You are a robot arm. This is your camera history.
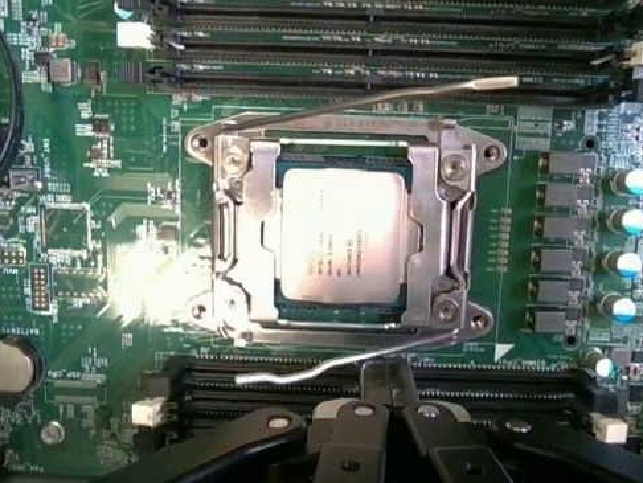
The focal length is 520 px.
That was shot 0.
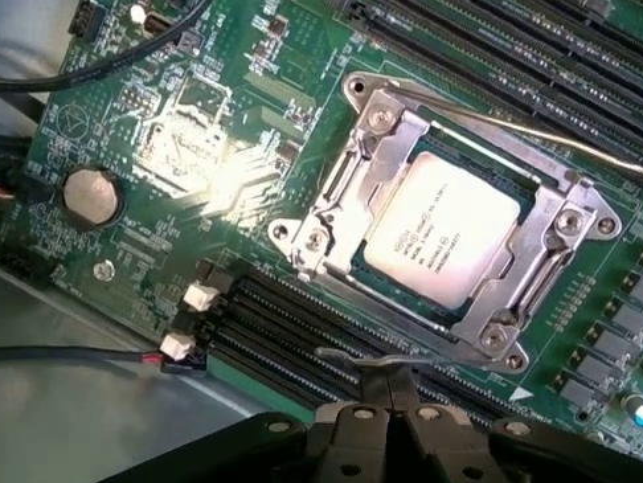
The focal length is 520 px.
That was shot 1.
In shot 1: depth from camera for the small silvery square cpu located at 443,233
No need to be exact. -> 17 centimetres.
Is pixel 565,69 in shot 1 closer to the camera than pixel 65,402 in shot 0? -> Yes.
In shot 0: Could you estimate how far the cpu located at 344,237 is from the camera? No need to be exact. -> 16 centimetres.
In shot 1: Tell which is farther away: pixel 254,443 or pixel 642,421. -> Pixel 642,421.
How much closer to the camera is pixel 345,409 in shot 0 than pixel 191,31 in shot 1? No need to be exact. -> 6 centimetres.
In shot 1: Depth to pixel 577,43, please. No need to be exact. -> 16 centimetres.
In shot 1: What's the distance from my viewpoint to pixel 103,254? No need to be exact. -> 20 centimetres.
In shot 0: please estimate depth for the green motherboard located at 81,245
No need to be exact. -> 18 centimetres.
